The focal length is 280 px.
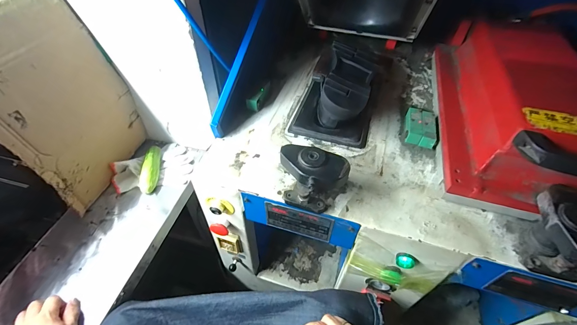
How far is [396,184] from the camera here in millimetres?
494

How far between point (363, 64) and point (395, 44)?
261 mm

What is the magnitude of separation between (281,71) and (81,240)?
591 mm

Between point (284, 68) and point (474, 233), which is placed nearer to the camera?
point (474, 233)

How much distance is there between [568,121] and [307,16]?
584 mm

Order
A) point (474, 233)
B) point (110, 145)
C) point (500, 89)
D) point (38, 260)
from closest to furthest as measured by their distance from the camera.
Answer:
point (474, 233), point (500, 89), point (38, 260), point (110, 145)

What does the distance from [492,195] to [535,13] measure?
0.51 metres

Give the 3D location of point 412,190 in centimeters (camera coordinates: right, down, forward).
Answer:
(21.5, 4.8, 48.9)

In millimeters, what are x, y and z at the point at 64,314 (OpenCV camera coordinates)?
(-381, 258, 479)

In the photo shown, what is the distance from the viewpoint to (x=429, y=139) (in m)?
0.54

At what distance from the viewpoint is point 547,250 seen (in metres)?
0.40

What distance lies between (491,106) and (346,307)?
42.7 centimetres

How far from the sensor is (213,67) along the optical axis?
2.084 feet

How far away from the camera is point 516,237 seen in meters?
0.43

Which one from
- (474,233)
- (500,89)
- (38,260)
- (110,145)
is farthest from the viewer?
(110,145)

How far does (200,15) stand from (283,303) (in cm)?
55.4

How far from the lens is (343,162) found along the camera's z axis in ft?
1.42

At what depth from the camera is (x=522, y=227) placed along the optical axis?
0.44 metres

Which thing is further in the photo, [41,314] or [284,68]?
[284,68]

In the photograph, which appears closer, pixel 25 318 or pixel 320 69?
pixel 25 318

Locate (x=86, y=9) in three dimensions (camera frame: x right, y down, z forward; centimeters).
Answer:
(-40.8, -30.8, 56.9)

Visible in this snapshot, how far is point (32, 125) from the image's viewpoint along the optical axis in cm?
49.8

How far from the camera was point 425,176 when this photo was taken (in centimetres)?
50.6
